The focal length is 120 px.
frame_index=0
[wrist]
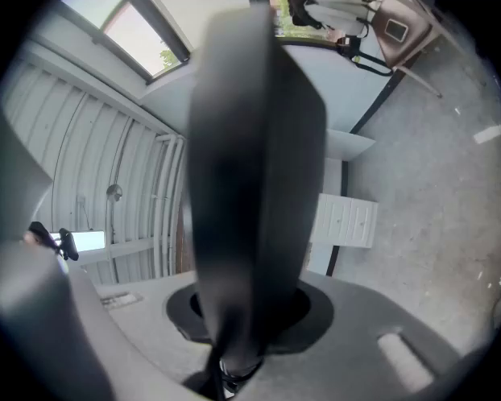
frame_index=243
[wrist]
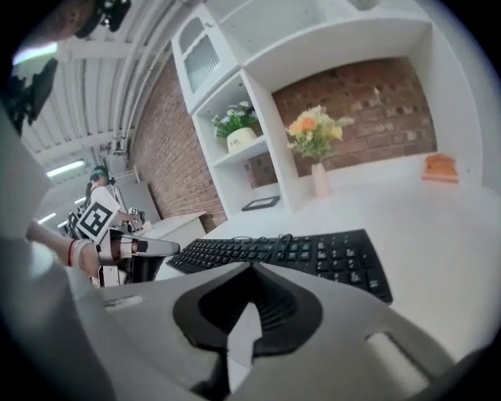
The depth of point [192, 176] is 1.10 meters.
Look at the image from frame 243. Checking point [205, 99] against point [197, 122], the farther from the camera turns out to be point [197, 122].
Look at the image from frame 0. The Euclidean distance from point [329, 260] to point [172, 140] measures 2.85 meters.
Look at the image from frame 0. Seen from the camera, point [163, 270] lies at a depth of 1.70 meters.
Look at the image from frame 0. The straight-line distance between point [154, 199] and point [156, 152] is 0.80 meters.
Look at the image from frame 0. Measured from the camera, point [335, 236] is 0.83 meters away.
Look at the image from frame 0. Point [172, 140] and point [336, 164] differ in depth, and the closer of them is point [336, 164].
